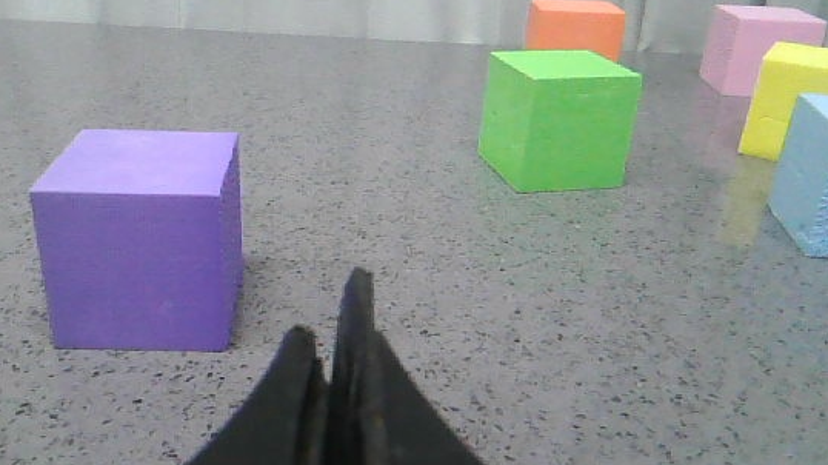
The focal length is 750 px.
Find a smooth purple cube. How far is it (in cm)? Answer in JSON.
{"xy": [143, 239], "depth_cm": 24.4}
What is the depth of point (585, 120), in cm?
38.9
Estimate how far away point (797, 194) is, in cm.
36.0
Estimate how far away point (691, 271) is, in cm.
32.8
